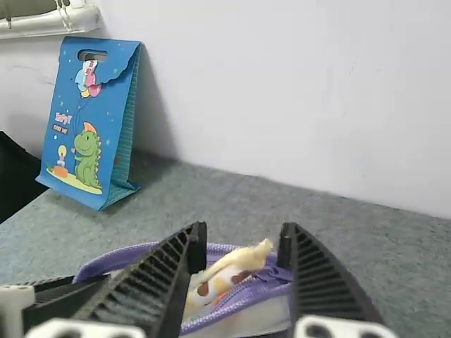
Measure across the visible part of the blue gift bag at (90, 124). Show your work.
Physical size ≈ 27.0 cm
Endpoints: (85, 205), (97, 38)
Apparent size = √((97 - 85)² + (205 - 38)²) = 167 px
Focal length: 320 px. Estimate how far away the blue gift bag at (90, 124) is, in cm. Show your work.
Distance = focal length · physical size / apparent size = 320 · 27.0 / 167 = 51.7 cm
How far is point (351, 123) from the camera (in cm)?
38.5
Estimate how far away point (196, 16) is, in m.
0.413
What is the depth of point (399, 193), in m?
0.404
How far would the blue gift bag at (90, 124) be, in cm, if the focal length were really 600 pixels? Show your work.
Distance = focal length · physical size / apparent size = 600 · 27.0 / 167 = 97.0 cm
